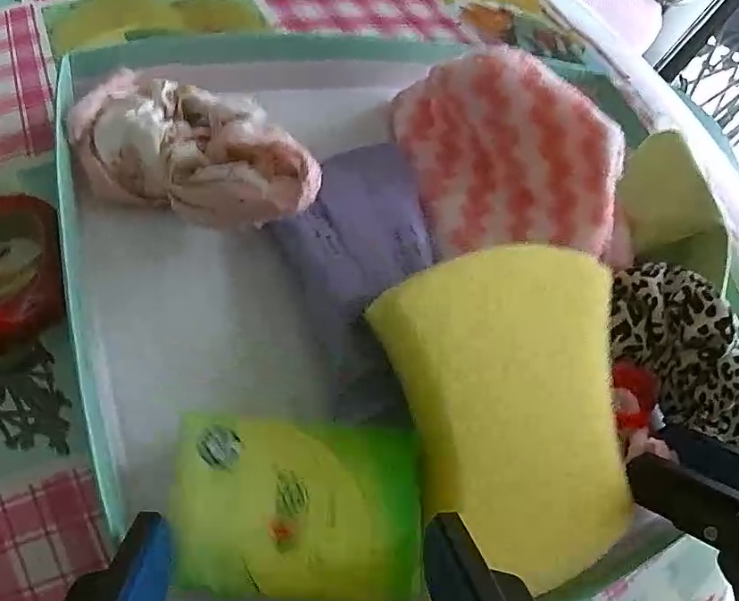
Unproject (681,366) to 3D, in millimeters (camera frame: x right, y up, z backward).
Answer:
(126, -21, -193)

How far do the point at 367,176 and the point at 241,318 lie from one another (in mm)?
70

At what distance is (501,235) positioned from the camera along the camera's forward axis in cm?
19.5

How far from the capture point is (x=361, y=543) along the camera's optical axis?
126 millimetres

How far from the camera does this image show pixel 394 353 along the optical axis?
0.445 ft

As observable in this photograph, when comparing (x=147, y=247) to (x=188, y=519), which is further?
(x=147, y=247)

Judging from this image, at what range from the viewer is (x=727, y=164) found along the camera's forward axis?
1.272ft

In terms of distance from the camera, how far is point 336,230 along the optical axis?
0.174 meters

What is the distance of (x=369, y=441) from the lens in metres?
0.138

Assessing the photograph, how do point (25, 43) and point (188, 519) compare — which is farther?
point (25, 43)

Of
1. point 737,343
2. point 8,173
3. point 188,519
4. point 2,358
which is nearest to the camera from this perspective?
point 188,519

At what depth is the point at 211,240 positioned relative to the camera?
7.19 inches

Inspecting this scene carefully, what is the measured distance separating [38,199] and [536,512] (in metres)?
0.181

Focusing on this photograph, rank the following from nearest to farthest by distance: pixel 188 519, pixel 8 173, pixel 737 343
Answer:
pixel 188 519
pixel 8 173
pixel 737 343

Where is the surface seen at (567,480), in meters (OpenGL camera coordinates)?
(0.056, -0.048, -0.139)

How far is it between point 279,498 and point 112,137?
0.127 m

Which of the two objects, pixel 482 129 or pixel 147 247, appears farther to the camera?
pixel 482 129

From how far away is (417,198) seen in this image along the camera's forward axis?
199 millimetres

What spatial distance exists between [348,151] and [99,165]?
9.4 cm

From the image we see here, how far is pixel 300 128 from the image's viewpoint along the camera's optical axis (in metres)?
0.222

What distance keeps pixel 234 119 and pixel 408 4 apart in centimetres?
21.0

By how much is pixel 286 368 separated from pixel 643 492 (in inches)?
4.91

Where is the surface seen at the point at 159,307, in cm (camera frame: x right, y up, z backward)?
(-6.6, -0.1, -16.5)
